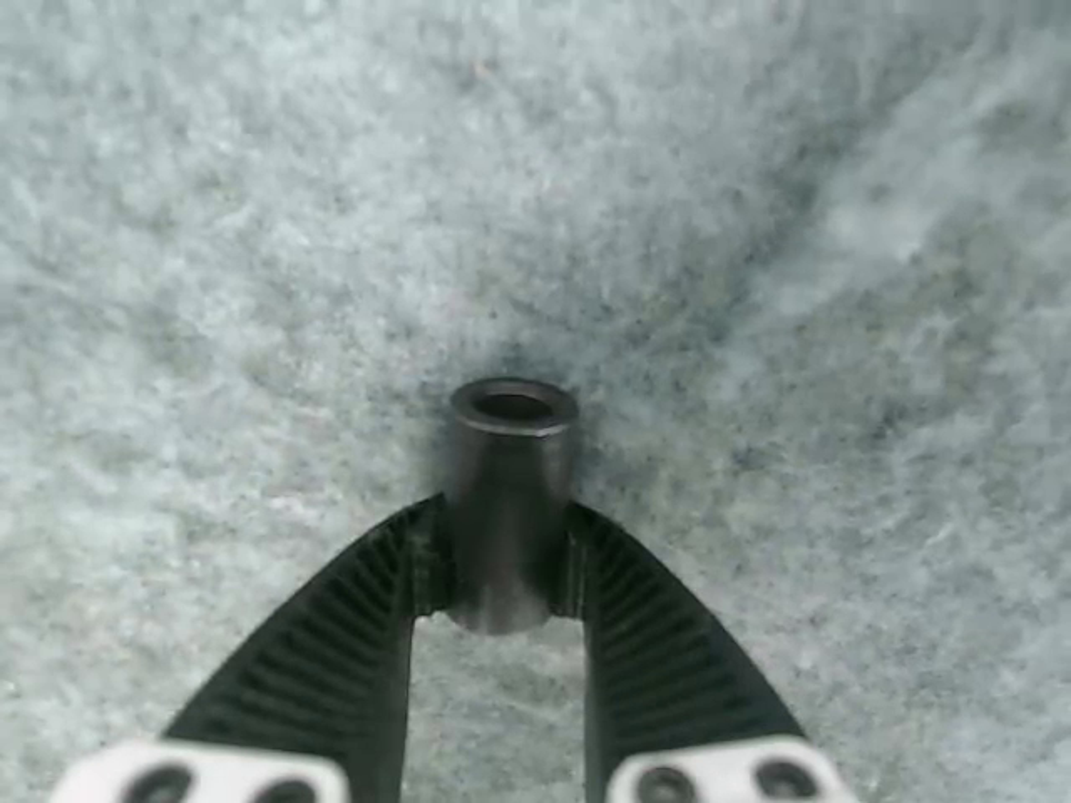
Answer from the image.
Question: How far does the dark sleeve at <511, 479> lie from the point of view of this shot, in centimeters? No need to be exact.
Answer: Roughly 10 centimeters

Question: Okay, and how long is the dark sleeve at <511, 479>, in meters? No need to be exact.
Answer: Roughly 0.04 meters

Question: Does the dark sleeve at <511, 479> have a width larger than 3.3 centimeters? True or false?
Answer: False

